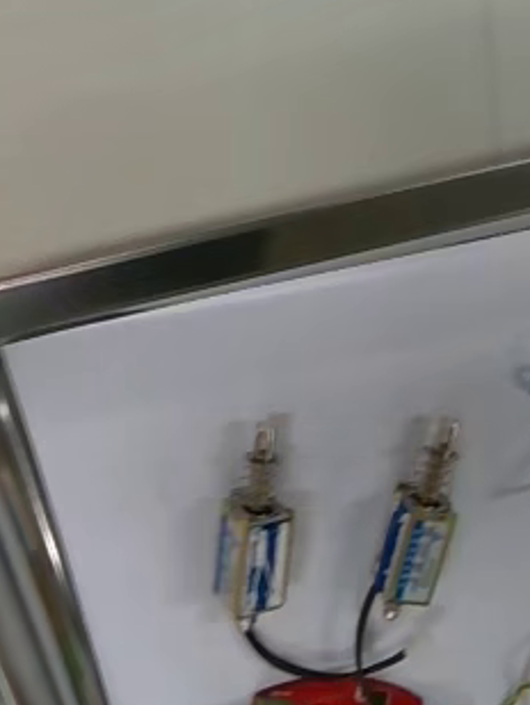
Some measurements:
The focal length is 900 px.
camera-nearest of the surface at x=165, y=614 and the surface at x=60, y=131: surface at x=60, y=131
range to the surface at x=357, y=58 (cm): 21.3
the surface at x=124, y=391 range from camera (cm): 22.7
